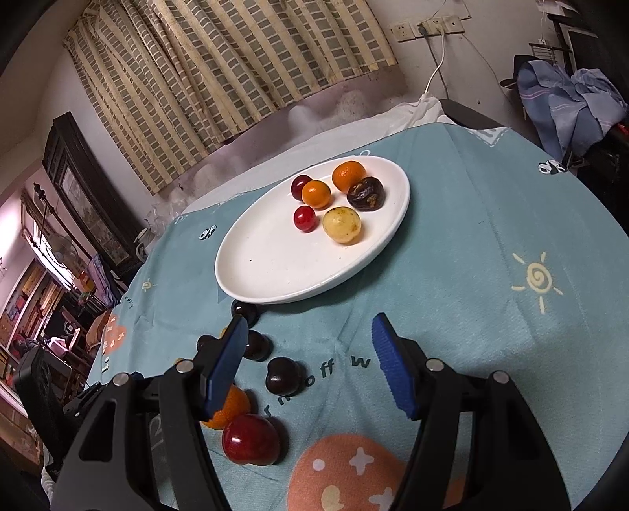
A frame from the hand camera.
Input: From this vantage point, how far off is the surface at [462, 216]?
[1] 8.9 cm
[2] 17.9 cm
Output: [2] 17.9 cm
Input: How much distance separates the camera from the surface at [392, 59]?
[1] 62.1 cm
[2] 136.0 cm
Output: [1] 62.1 cm
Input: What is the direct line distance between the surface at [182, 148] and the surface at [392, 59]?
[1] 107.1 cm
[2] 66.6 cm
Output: [1] 107.1 cm
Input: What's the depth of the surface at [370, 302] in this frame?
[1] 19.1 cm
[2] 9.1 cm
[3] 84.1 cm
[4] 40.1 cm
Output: [1] 19.1 cm
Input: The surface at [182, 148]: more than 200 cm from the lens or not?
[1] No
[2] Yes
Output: [1] No
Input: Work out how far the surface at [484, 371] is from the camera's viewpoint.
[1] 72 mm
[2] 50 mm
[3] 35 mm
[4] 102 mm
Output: [4] 102 mm
